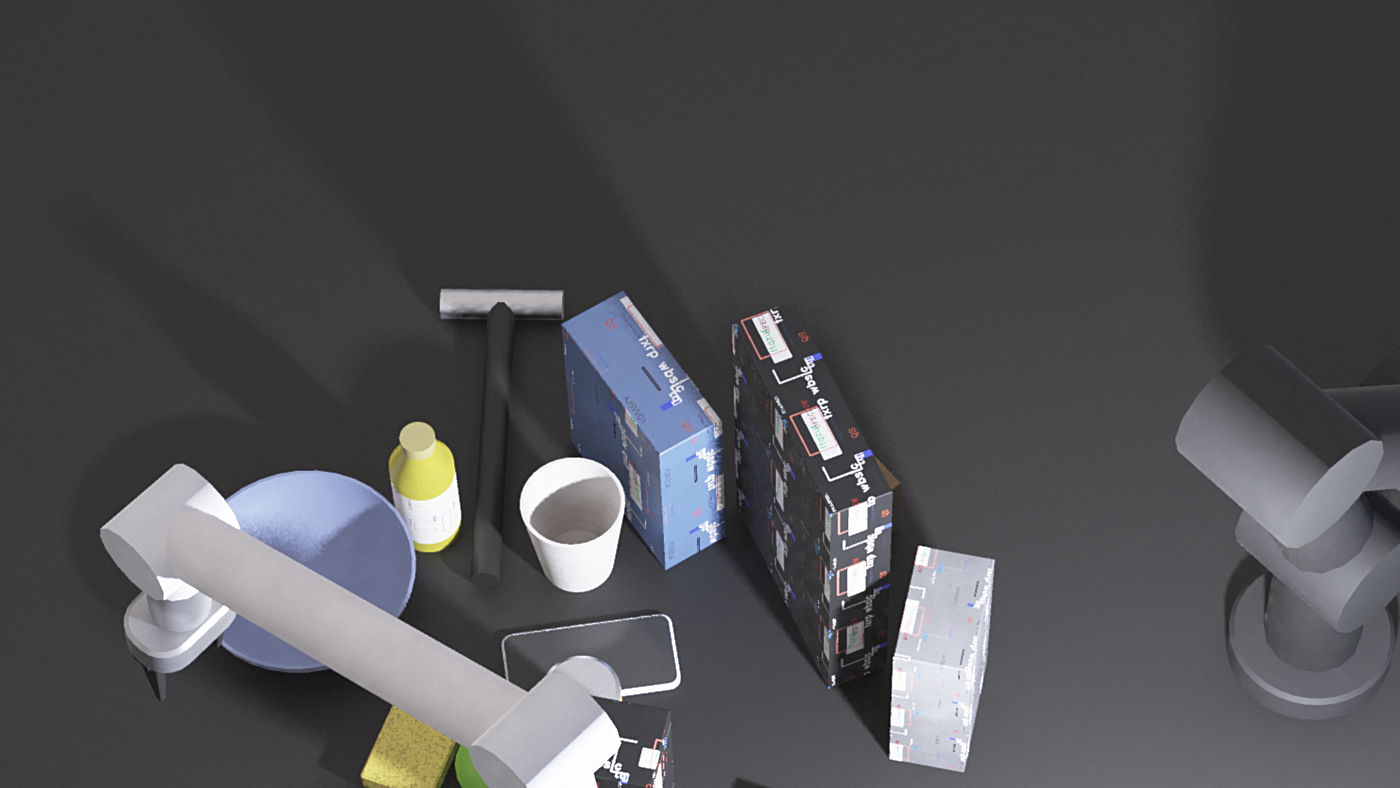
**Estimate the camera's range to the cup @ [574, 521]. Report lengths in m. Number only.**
3.75

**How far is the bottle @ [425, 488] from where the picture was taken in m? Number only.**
3.67

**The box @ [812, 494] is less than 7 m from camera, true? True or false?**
True

